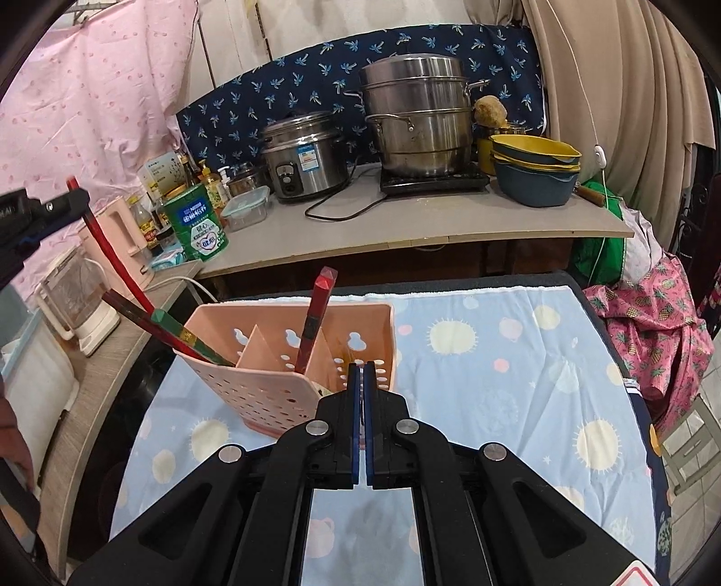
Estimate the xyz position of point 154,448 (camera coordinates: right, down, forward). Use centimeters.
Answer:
(-28.8, 20.2, 26.8)

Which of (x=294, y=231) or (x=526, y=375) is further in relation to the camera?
(x=294, y=231)

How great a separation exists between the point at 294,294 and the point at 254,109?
86.0 cm

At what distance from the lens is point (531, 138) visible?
0.565 meters

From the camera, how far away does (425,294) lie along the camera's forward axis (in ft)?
1.370

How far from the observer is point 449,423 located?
0.854ft

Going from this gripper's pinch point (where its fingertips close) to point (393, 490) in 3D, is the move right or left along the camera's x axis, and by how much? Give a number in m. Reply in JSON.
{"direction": "right", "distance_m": 0.028}

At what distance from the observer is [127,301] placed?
0.164m

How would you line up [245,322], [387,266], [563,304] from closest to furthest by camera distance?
[245,322], [563,304], [387,266]

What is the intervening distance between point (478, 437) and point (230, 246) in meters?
0.699

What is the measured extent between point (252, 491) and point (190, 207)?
688 millimetres

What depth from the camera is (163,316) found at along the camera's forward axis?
0.611ft

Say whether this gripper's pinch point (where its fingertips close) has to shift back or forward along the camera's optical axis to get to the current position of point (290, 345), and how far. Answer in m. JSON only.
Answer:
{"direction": "forward", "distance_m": 0.125}

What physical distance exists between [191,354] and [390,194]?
0.618 meters

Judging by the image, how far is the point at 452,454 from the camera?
64mm

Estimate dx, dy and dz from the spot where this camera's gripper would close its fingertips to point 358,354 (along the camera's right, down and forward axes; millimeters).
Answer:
(-4, 9, 117)

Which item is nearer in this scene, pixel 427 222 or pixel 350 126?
pixel 427 222

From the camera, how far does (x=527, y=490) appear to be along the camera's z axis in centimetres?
4.9

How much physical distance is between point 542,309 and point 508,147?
1.243 feet

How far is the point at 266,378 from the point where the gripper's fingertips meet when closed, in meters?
0.086

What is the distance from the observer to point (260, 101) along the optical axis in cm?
80.3

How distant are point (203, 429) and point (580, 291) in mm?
602

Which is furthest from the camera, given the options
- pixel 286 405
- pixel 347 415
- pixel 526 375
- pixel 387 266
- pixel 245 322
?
pixel 387 266

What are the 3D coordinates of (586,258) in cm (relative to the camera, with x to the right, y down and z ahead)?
(64.7, -13.0, 60.9)

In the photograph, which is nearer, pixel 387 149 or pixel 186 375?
pixel 186 375

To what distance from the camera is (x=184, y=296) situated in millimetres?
591

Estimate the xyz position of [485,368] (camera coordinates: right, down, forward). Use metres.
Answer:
(0.145, 0.077, 0.301)
